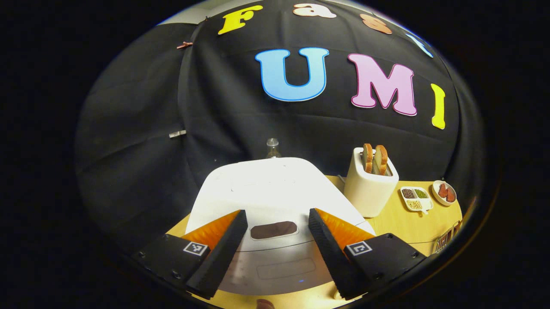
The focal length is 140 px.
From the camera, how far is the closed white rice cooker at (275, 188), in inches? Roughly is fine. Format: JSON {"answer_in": 8}
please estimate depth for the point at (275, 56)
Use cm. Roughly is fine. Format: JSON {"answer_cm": 44}
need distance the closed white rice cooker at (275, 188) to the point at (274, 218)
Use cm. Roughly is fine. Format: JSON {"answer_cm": 6}
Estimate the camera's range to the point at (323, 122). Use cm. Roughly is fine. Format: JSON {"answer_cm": 47}
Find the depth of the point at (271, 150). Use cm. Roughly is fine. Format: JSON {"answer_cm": 37}
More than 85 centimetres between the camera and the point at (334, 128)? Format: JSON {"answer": false}
